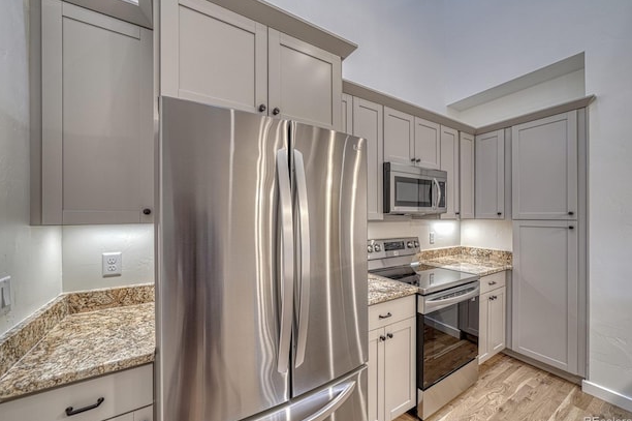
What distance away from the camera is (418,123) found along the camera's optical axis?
239cm

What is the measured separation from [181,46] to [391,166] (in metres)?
1.58

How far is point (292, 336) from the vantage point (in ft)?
3.57

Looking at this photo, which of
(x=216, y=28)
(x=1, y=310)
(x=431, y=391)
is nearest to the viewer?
(x=1, y=310)

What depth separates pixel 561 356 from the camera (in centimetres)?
225

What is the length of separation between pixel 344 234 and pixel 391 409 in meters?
1.27

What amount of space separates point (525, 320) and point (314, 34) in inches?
117

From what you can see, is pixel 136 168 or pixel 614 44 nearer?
pixel 136 168

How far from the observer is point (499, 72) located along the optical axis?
272 centimetres

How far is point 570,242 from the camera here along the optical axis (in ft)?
7.24

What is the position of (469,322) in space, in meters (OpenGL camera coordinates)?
(1.26, -0.91, -2.14)

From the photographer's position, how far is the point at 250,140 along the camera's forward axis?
1021mm

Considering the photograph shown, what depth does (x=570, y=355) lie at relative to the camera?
2191mm

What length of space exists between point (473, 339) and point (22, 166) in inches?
117

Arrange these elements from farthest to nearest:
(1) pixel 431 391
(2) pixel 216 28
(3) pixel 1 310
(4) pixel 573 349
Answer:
1. (4) pixel 573 349
2. (1) pixel 431 391
3. (2) pixel 216 28
4. (3) pixel 1 310

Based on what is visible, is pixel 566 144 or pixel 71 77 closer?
pixel 71 77

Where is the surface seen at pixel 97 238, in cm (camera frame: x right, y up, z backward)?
(-117, -15, -145)

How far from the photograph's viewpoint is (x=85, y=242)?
56.2 inches

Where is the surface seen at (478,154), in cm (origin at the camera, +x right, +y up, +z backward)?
(178, 61, -286)

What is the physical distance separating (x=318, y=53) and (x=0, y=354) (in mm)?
1769

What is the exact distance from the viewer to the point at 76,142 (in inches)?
47.3

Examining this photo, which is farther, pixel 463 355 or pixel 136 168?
pixel 463 355

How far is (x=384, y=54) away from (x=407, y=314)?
2.42 metres
